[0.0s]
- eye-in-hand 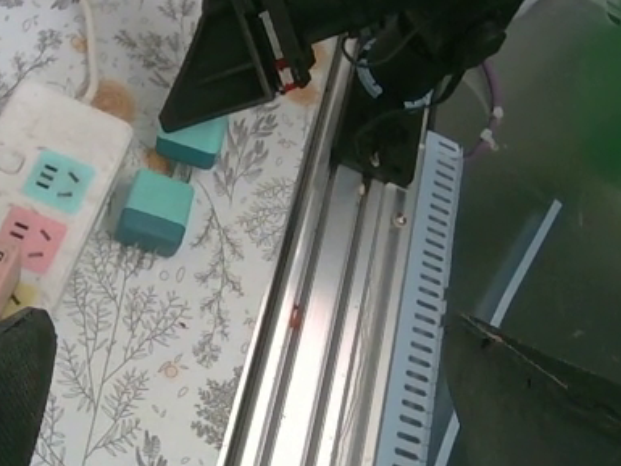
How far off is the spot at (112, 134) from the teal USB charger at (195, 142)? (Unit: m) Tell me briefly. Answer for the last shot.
roughly 0.055 m

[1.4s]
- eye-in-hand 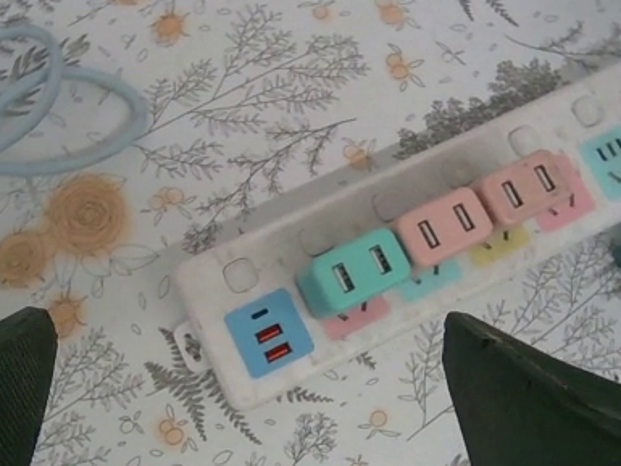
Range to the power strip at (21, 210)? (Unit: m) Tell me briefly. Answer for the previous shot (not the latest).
0.350 m.

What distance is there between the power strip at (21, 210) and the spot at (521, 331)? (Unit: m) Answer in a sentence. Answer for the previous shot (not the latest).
It's about 0.381 m.

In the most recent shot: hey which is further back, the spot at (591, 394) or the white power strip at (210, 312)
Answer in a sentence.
The white power strip at (210, 312) is the more distant one.

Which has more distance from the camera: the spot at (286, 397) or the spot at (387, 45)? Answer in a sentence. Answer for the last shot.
It would be the spot at (387, 45).

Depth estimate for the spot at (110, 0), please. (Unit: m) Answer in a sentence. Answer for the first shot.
It's roughly 0.471 m from the lens.

